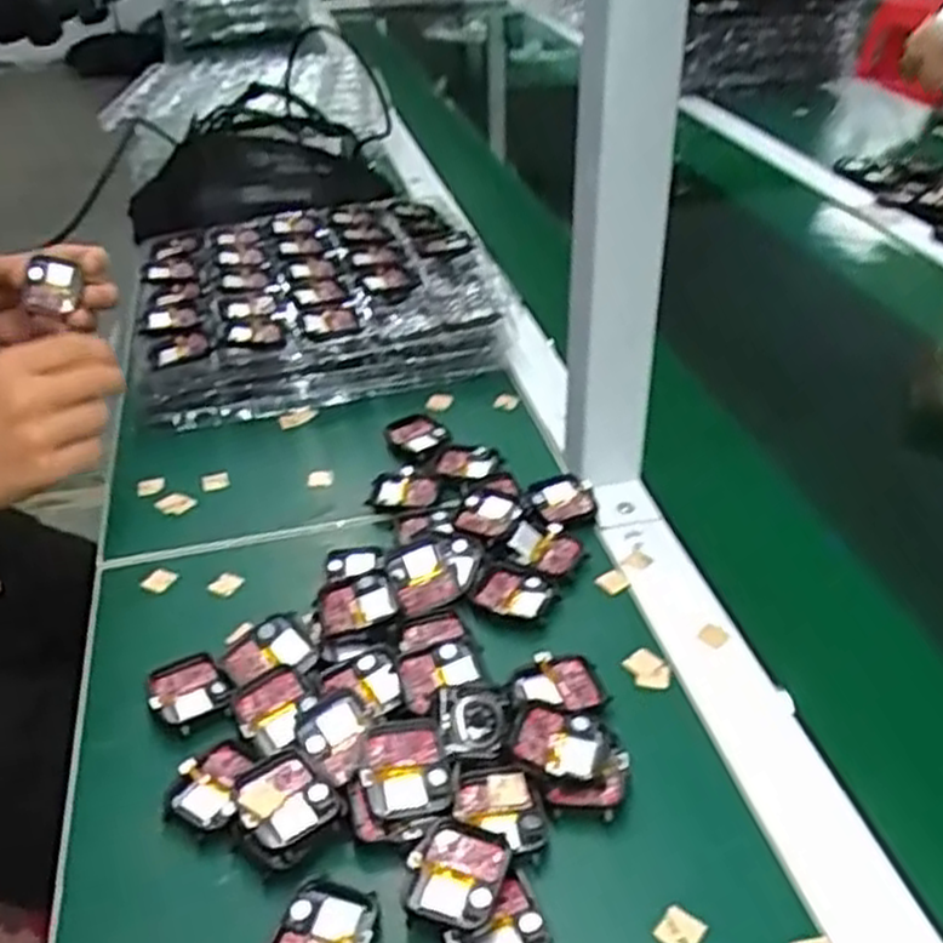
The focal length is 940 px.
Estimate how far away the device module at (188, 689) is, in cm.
47.5
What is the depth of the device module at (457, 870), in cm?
38.1
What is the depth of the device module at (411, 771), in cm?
41.8
